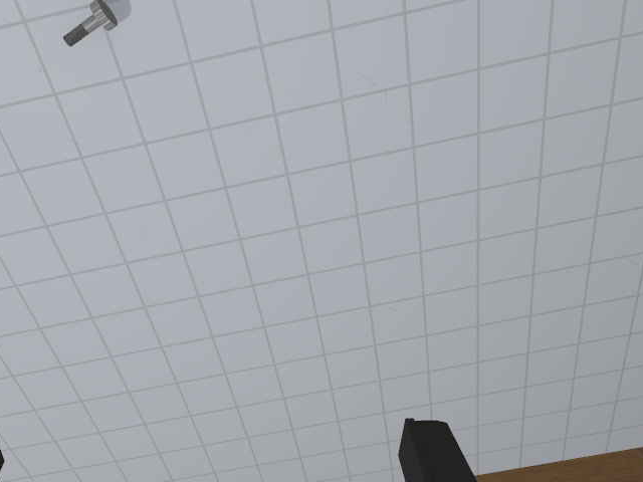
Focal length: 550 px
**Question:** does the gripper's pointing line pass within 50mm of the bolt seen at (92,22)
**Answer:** no

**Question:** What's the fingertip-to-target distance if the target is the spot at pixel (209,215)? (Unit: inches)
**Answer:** 14in.

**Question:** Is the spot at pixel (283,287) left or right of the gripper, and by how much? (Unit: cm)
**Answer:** Maybe 4cm to the right.

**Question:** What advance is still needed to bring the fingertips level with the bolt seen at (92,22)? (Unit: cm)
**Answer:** 30cm along the approach axis.

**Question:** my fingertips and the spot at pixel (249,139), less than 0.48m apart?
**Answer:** yes

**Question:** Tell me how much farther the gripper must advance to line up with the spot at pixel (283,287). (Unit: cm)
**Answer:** Looks like 32cm.

